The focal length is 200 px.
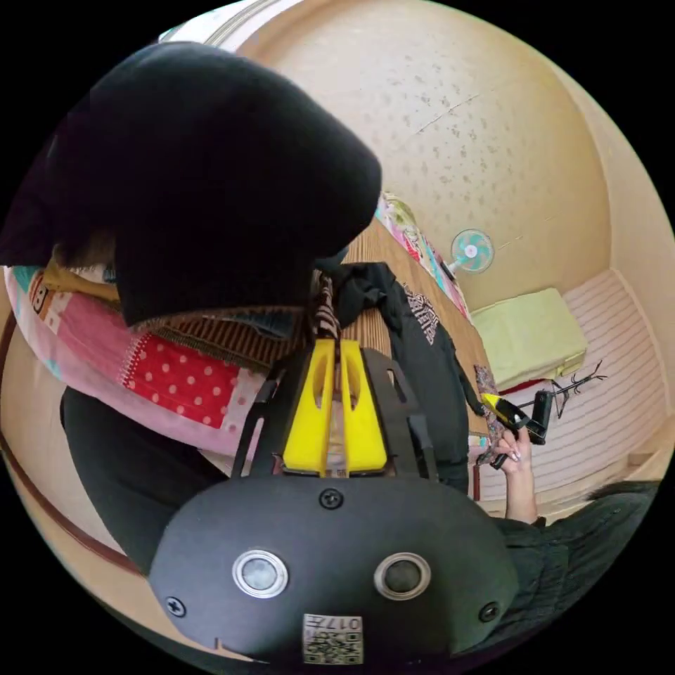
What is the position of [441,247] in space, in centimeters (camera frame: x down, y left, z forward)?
(-93.6, -97.7, 163.7)

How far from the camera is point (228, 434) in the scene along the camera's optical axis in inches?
7.62

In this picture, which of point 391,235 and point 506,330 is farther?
point 506,330

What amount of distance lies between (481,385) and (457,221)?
1436mm

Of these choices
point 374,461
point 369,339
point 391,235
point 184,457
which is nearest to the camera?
point 374,461

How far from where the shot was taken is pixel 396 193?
1.290m

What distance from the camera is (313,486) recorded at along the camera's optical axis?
0.048m

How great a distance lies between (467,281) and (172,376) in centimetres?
249.9

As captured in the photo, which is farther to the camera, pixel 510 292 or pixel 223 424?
pixel 510 292

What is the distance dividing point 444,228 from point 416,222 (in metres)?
0.277

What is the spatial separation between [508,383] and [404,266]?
83.14 inches

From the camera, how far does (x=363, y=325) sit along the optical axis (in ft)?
1.290

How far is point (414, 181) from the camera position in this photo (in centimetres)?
118.7

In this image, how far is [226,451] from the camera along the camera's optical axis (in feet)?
0.632

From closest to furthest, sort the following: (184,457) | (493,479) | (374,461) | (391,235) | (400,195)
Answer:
(374,461)
(184,457)
(391,235)
(400,195)
(493,479)

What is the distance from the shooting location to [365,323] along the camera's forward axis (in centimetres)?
40.5

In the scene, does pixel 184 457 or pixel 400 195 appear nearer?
pixel 184 457

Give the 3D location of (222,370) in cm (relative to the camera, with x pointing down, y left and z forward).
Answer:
(2.9, 13.2, 20.1)

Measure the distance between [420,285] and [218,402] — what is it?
0.882 metres

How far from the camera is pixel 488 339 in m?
2.028

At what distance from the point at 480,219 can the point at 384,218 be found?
114.8 centimetres

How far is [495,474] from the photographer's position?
1.761 m

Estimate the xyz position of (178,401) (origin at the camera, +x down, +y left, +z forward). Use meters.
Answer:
(0.060, 0.172, 0.165)
